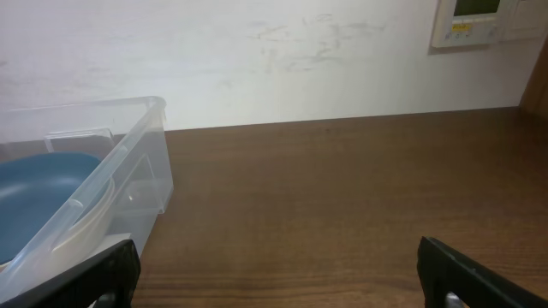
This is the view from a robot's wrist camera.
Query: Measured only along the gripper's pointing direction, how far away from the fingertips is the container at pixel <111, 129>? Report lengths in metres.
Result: roughly 0.301 metres
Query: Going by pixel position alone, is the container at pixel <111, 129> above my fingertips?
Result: yes
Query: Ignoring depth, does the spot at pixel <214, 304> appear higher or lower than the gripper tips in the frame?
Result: lower
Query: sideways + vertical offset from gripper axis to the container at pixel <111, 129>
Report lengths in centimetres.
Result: left by 23.1 centimetres, down by 6.2 centimetres
